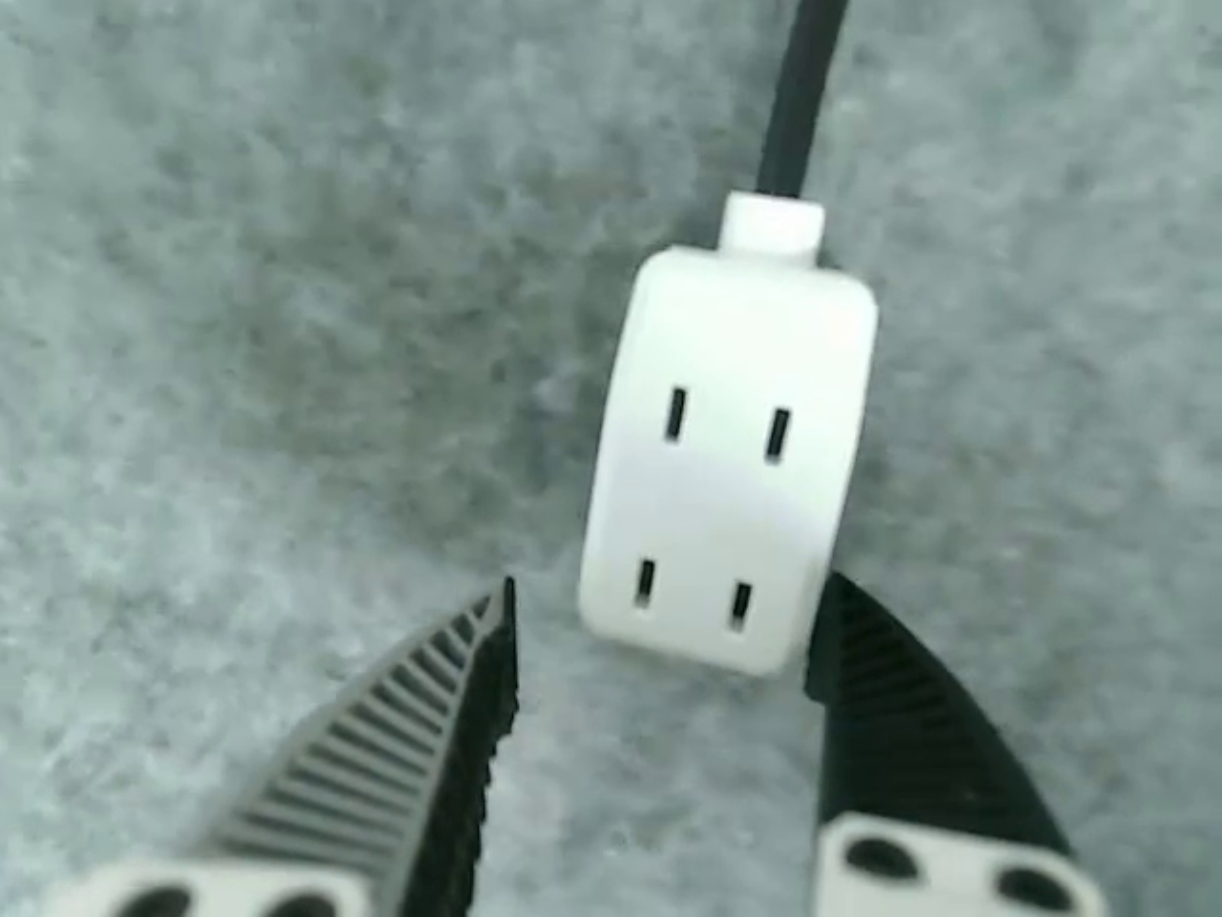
Determine the physical width of the white corded block located at [736, 400]. Answer in a sentence.
That'd be about 30 millimetres.

Range to the white corded block located at [736, 400]? Tell me briefly.
About 101 millimetres.

How big is the white corded block located at [736, 400] along its longest side? Answer in a sentence.
It's 57 millimetres long.

